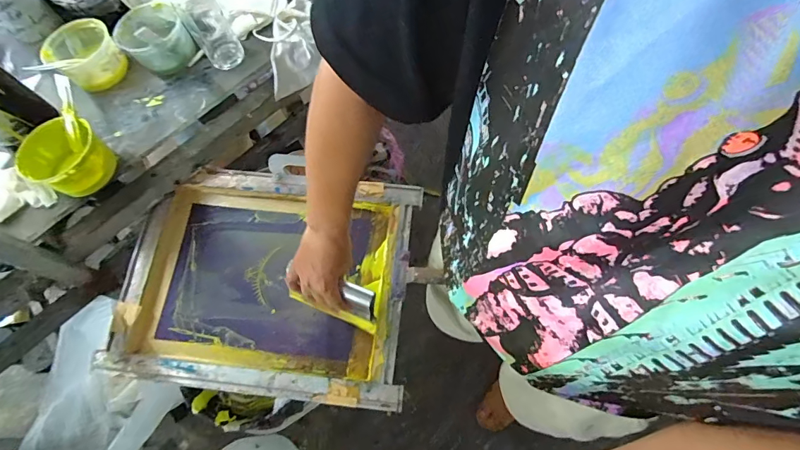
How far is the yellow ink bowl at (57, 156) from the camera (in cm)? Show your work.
Edge pixels: (14, 157), (117, 157)
Physical span: about 16.2 cm
Apparent span = 117 - 14 = 103 px
Focal length: about 420 px
Depth = focal length * physical span / apparent span = 420 * 16.2 / 103 = 66.1 cm
